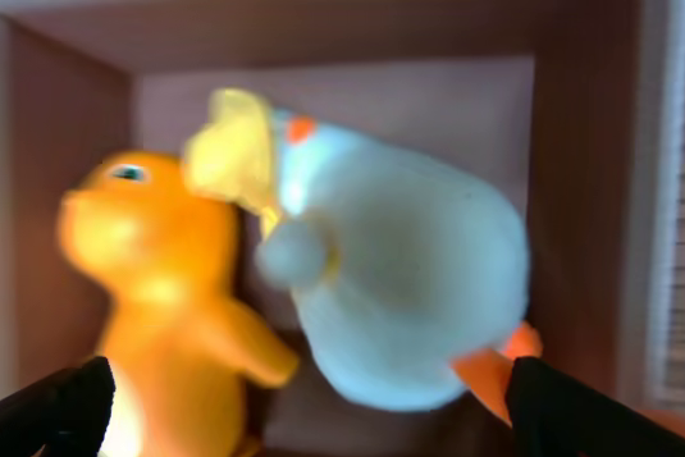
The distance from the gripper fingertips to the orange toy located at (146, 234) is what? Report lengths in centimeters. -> 8.1 centimeters
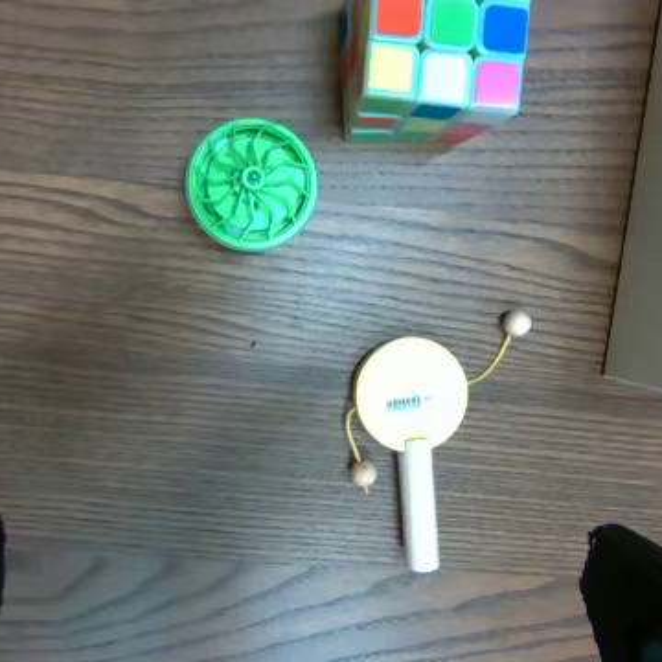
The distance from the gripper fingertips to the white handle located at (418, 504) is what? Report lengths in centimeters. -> 17.9 centimeters
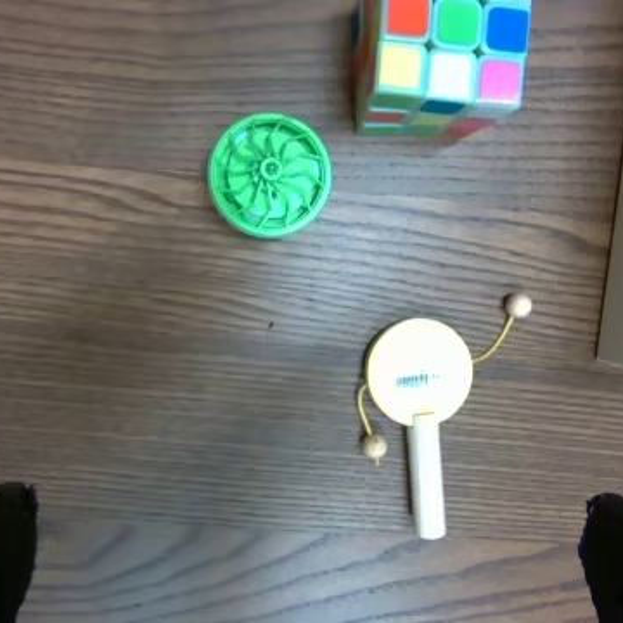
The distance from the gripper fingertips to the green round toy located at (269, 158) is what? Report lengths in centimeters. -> 16.9 centimeters
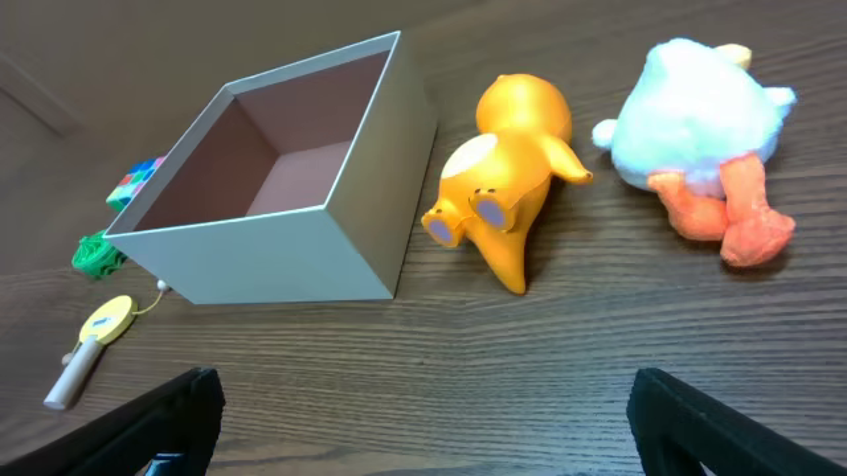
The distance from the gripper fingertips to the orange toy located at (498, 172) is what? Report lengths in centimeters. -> 15.4 centimeters
